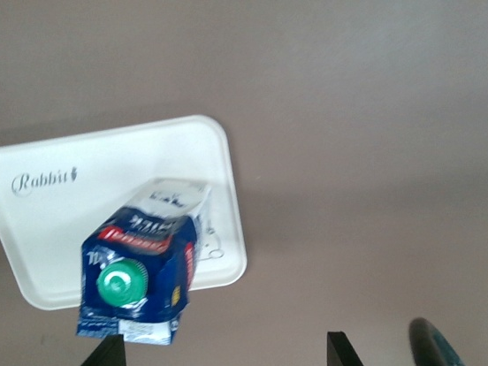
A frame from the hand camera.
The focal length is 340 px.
Is the carton at (x=136, y=274) leftward or rightward of the gripper? -> To grasp the carton at (x=136, y=274), the jaws have to slide left.
